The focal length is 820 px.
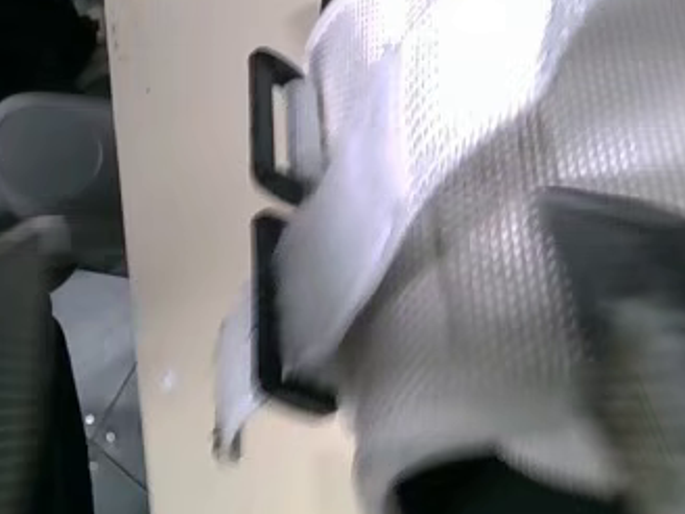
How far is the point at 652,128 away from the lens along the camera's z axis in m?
0.11

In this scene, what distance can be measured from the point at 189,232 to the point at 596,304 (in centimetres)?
14.9

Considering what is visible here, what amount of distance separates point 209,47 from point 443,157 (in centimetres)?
16.0

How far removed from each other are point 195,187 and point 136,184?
0.068 feet

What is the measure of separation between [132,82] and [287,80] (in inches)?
4.13

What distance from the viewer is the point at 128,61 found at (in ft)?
0.81

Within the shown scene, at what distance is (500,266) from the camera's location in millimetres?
110

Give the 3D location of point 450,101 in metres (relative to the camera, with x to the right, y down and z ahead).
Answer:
(0.012, -0.018, 0.092)

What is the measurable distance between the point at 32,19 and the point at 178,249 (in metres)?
0.75

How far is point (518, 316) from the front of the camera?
0.11 metres

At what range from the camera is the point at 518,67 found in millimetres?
90

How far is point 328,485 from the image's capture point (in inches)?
7.54

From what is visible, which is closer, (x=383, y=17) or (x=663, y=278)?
(x=663, y=278)

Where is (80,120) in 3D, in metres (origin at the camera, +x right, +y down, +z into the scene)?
(-0.133, -0.069, 0.398)

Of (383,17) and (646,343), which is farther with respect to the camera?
(383,17)

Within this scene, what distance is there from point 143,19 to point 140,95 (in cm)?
2.7

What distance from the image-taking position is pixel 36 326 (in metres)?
0.09

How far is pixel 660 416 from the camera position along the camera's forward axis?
86 millimetres

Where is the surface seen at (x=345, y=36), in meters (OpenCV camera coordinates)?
(0.001, -0.040, 0.146)

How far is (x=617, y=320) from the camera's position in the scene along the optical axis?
0.09 metres
